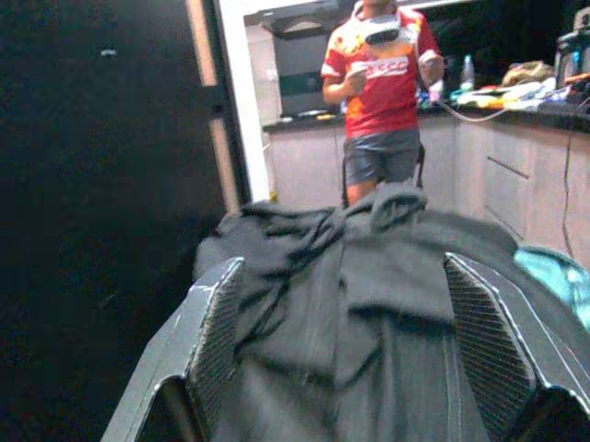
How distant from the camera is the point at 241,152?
1.114 metres

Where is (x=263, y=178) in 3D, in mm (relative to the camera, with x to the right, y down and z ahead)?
(-127, -143, 1285)

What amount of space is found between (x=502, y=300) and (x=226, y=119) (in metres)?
1.059

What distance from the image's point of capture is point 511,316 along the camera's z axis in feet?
0.261

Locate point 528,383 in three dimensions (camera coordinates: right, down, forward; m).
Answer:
(0.042, 0.030, 0.069)

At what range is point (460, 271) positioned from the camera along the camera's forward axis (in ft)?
0.337

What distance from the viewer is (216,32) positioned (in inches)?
39.89

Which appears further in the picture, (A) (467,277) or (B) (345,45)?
(B) (345,45)

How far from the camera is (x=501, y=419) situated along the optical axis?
0.255ft

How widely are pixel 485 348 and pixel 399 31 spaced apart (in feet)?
5.250

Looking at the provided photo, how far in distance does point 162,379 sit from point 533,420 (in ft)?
0.225

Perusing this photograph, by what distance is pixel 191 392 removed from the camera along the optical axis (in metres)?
0.070

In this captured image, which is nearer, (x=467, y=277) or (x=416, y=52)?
(x=467, y=277)

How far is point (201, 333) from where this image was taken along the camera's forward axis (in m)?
0.075

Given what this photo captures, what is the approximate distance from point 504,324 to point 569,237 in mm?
1242

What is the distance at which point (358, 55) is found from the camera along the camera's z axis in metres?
1.480
